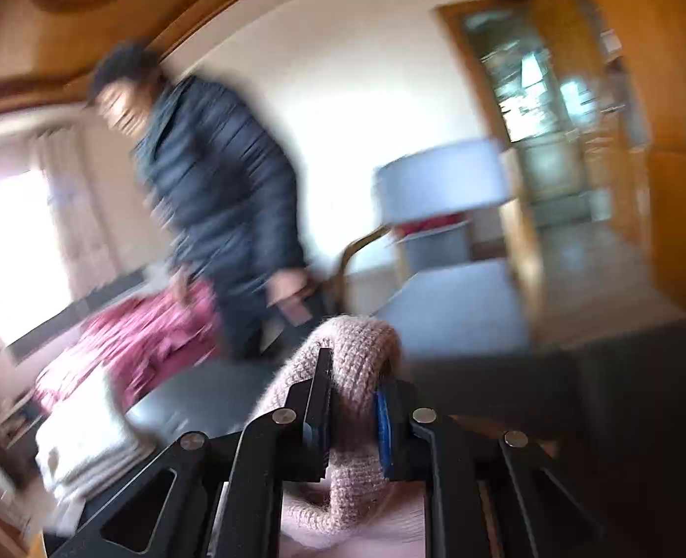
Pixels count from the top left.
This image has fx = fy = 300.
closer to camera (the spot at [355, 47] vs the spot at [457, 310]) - the spot at [457, 310]
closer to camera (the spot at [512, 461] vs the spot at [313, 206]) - the spot at [512, 461]
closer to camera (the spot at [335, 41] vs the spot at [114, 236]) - the spot at [335, 41]
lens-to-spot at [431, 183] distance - 1.0 meters
